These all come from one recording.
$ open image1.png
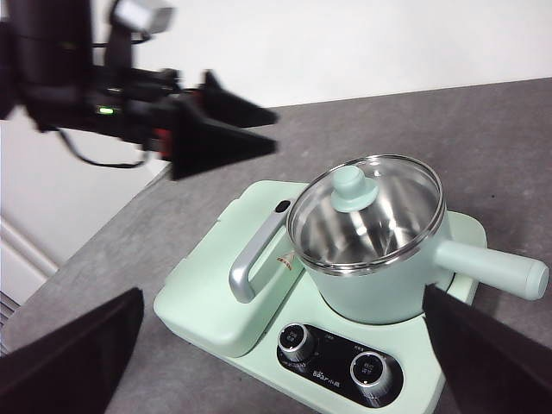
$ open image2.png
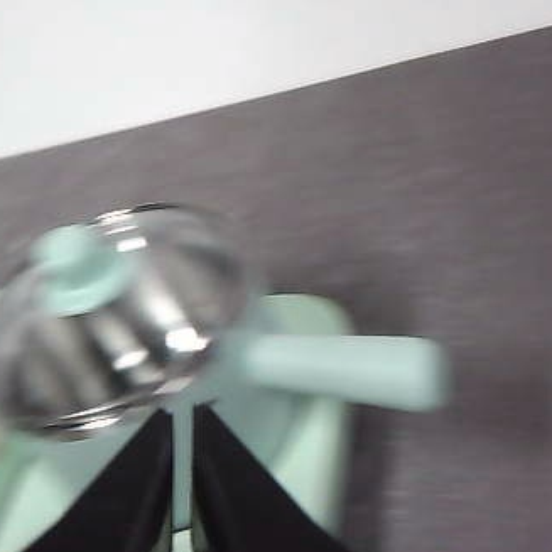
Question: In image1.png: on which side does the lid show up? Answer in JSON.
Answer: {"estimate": "right"}

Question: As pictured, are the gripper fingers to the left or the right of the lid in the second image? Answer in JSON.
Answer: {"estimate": "right"}

